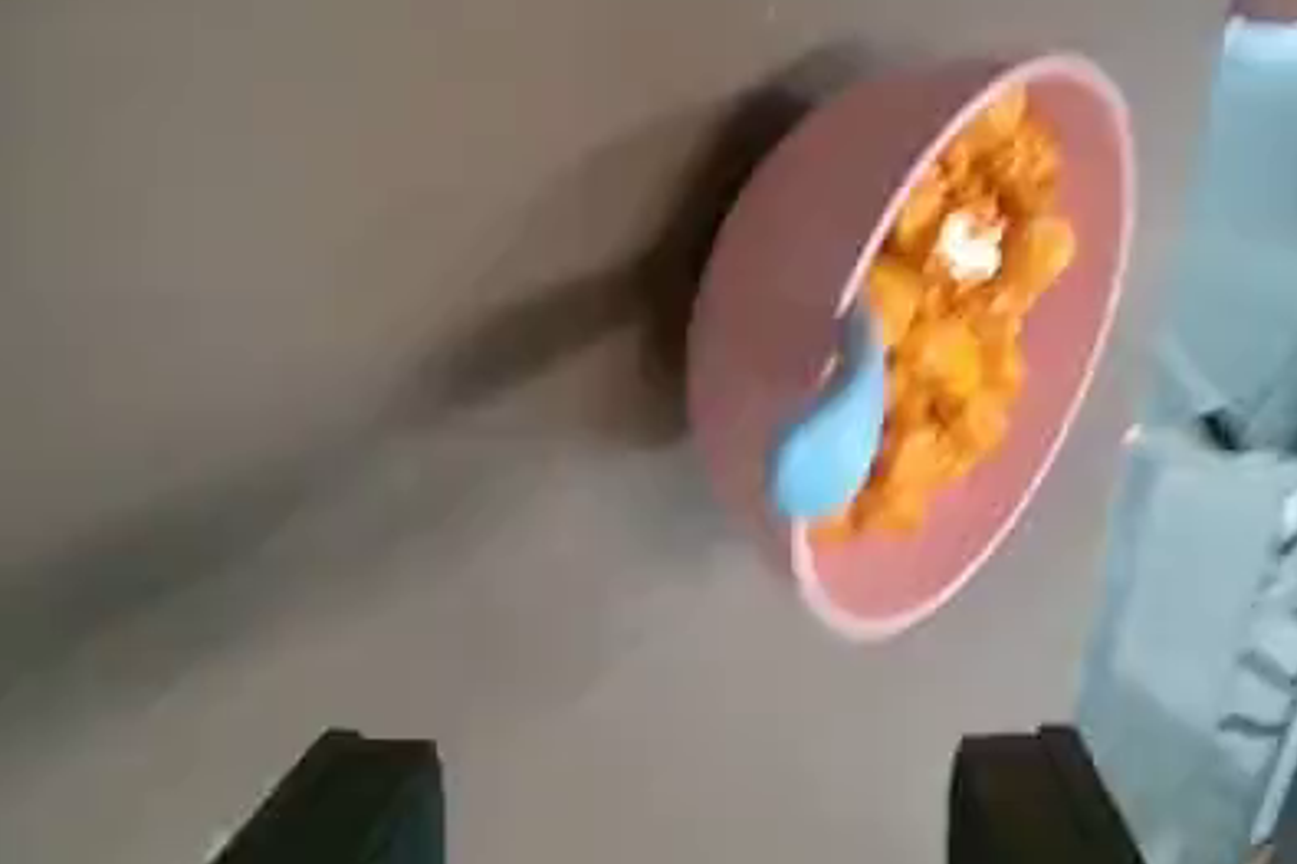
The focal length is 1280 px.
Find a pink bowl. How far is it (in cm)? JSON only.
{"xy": [802, 231], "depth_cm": 24.1}
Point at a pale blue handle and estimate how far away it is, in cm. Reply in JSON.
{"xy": [825, 451], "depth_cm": 18.3}
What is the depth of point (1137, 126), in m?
0.480
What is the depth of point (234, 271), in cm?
18.8
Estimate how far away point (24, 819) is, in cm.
19.2
